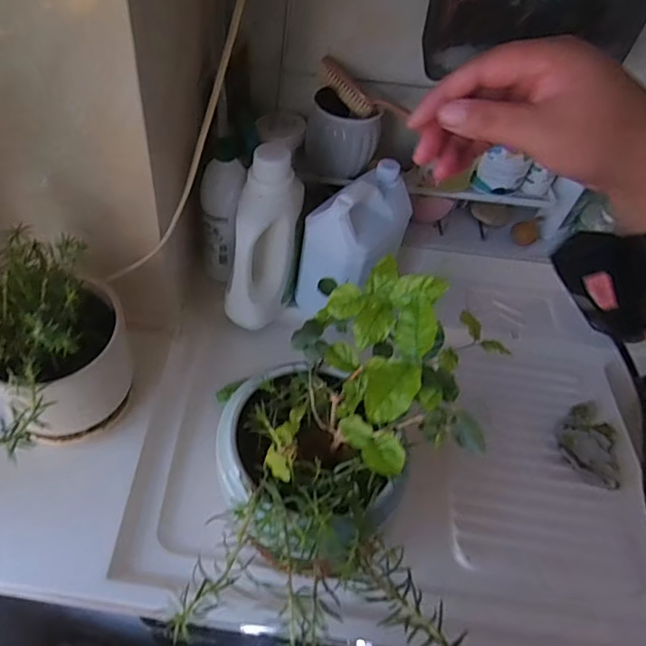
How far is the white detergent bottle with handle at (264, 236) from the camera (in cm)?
70.0
